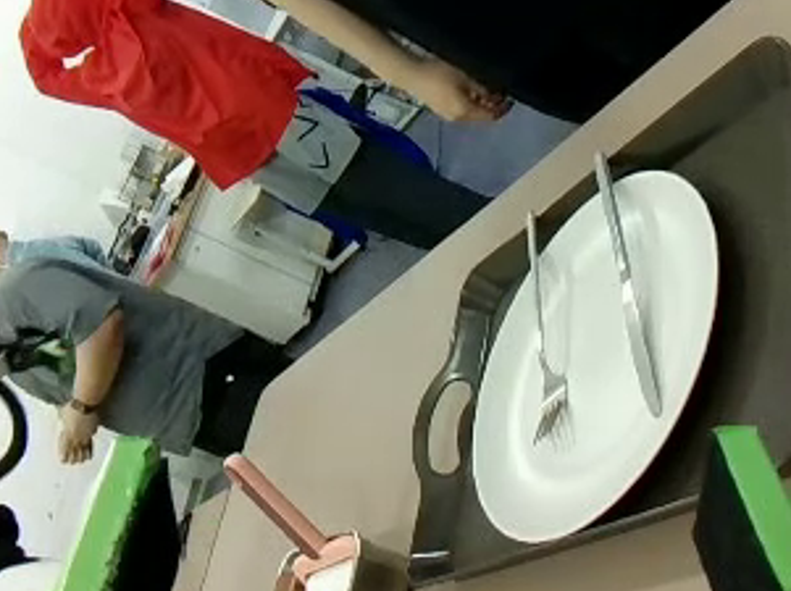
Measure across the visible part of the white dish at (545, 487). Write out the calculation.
Actual size ≈ 25.4 cm
Opposite edges: (508, 534), (685, 179)
Size in the image = √((685 − 508)² + (534 − 179)²) = 397 px
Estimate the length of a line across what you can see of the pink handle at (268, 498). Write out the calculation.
Actual size ≈ 11.2 cm
Opposite edges: (227, 457), (322, 552)
Size in the image = √((322 − 227)² + (552 − 457)²) = 134 px
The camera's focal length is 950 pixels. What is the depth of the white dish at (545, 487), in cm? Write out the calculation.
Distance = focal length × actual size ÷ size in the image = 950 × 25.4 ÷ 397 = 60.8 cm
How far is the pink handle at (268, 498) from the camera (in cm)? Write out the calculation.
Distance = focal length × actual size ÷ size in the image = 950 × 11.2 ÷ 134 = 79.4 cm
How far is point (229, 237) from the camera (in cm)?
459.1
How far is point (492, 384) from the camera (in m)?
0.703
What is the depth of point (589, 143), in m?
0.802
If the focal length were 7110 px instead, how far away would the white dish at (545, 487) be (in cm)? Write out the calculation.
Distance = focal length × actual size ÷ size in the image = 7110 × 25.4 ÷ 397 = 454.9 cm
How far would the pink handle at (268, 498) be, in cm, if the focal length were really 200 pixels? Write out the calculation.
Distance = focal length × actual size ÷ size in the image = 200 × 11.2 ÷ 134 = 16.7 cm
